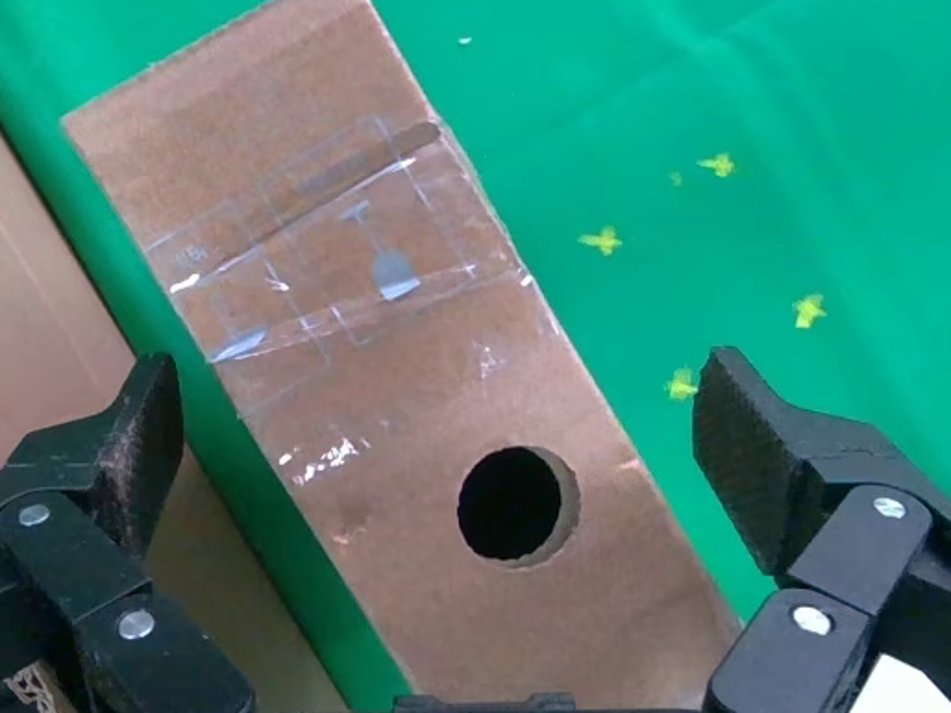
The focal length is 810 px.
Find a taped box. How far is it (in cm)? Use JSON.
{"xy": [271, 149], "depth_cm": 14.3}
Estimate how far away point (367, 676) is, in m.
0.39
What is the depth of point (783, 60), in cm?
37.6
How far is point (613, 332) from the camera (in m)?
0.38
